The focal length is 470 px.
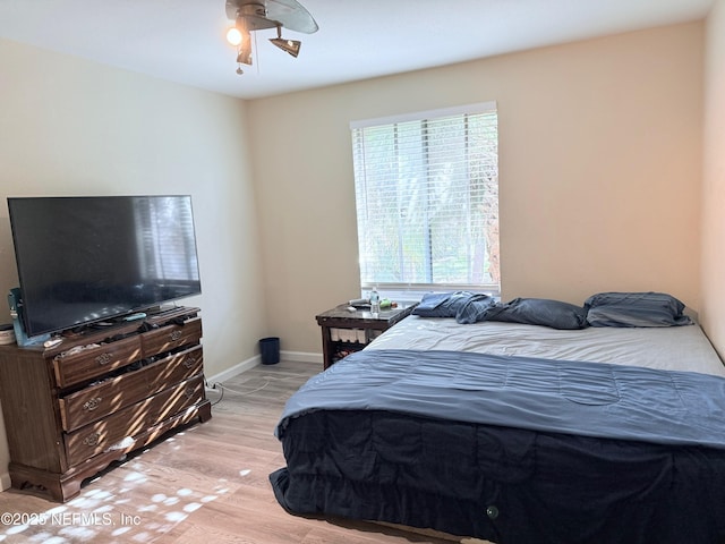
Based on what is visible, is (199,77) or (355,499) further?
(199,77)

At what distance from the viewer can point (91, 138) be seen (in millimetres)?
3166

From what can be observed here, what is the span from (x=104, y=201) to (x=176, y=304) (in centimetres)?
121

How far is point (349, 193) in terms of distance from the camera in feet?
14.2

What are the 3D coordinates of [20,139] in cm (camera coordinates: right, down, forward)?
(-200, -77, 277)

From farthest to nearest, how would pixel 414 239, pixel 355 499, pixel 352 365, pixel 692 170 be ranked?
pixel 414 239 → pixel 692 170 → pixel 352 365 → pixel 355 499

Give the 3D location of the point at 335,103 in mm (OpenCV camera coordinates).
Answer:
(-239, -1509, 4242)

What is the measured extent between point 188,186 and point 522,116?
274 cm

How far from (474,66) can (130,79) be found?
2.57m

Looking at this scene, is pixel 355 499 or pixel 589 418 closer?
pixel 589 418

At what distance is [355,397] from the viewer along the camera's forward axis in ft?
6.97

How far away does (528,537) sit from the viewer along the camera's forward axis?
1.84 metres

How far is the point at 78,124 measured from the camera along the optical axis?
3.09 metres

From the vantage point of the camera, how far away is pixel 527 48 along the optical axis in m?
3.44

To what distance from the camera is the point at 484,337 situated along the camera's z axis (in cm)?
295

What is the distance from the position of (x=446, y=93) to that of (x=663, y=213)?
5.99ft

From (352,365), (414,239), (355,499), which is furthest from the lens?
(414,239)

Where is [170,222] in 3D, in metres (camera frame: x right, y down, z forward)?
(-1.37, -0.35, 3.38)

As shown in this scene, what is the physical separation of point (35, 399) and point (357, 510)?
5.95 feet

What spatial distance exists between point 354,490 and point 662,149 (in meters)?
3.00

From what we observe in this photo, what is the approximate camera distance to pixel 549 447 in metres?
1.74

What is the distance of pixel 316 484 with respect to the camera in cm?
222

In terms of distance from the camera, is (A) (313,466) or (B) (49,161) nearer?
(A) (313,466)
